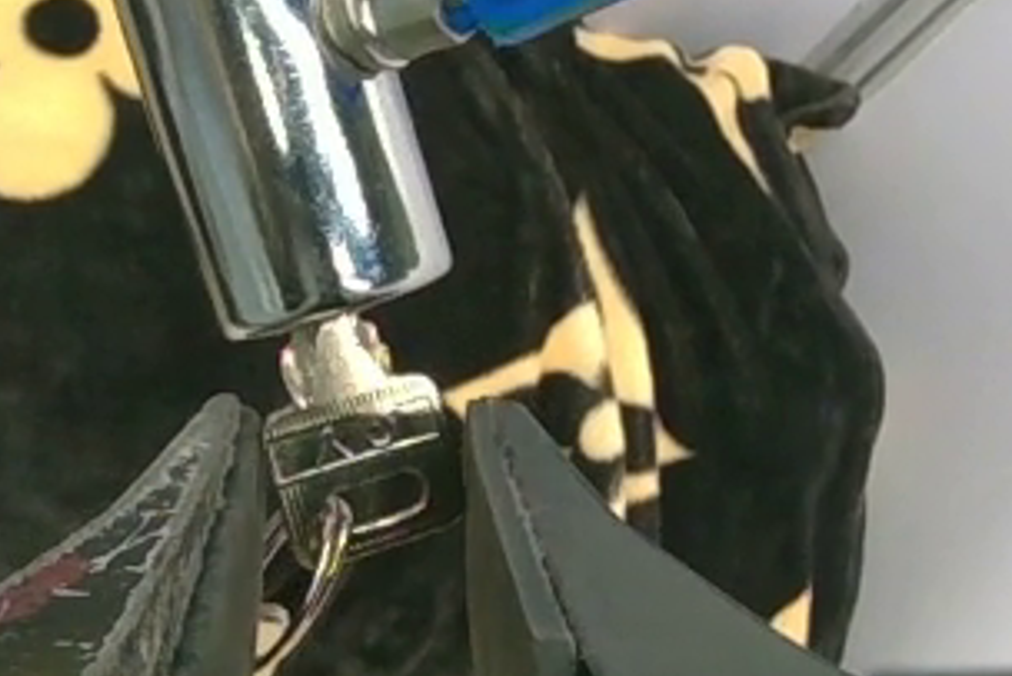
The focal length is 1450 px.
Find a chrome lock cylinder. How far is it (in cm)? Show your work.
Pixel: (274, 104)
Opposite edges: (161, 143), (394, 74)
Apparent size = sqrt((394 - 161)^2 + (143 - 74)^2) = 243 px
Actual size ≈ 2.3 cm
Distance = focal length * actual size / apparent size = 1450 * 2.3 / 243 = 13.7 cm
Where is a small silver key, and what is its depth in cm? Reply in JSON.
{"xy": [351, 387], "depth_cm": 13.7}
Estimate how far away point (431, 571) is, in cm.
49.9
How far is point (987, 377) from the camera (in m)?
0.74
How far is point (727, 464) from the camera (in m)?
0.58
